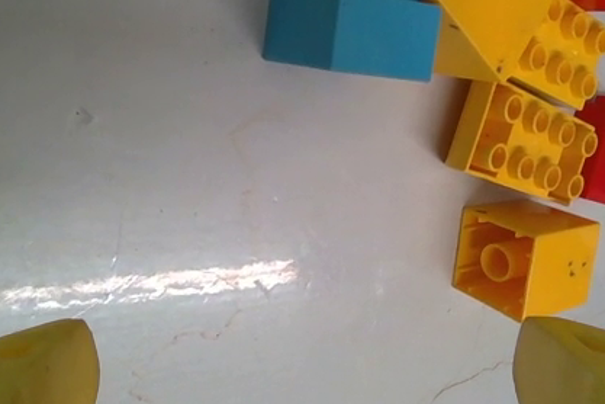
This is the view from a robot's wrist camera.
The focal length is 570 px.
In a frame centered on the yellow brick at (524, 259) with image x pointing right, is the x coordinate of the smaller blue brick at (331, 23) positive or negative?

negative

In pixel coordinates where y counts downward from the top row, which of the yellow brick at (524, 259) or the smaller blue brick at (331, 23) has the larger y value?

the yellow brick

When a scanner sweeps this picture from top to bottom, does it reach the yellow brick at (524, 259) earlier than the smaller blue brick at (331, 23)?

no

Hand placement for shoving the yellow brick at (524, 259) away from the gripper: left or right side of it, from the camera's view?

left

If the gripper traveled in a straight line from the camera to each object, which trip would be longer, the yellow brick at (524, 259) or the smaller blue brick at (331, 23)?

the yellow brick

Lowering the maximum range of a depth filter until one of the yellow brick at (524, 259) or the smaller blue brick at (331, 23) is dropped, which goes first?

the yellow brick

